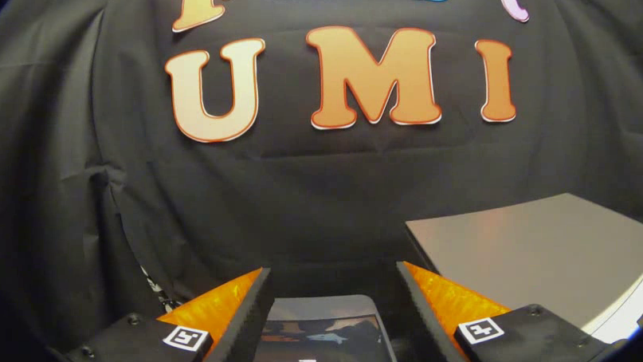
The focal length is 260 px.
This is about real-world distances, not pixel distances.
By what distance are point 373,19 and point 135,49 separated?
2.591 ft

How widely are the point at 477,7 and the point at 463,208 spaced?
2.635 ft

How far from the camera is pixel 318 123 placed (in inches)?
25.48

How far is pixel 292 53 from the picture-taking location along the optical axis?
0.607m

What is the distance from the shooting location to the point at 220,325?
84 mm

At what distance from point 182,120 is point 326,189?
1.542 ft

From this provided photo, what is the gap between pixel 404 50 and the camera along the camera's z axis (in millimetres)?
603

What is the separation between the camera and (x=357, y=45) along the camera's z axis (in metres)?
0.601

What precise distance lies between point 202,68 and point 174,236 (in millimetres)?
597

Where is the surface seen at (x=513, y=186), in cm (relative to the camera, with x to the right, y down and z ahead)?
(64.8, 4.0, 69.1)

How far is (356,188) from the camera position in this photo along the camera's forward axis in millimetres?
679

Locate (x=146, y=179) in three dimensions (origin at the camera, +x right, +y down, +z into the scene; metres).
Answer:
(-0.555, 0.009, 0.673)

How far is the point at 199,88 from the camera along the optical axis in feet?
2.048

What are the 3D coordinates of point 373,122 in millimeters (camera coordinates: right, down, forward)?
(136, -175, 648)

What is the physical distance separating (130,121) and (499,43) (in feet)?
4.163

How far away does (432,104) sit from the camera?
2.091ft

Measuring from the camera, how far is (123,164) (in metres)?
0.633

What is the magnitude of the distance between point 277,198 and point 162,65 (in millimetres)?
600
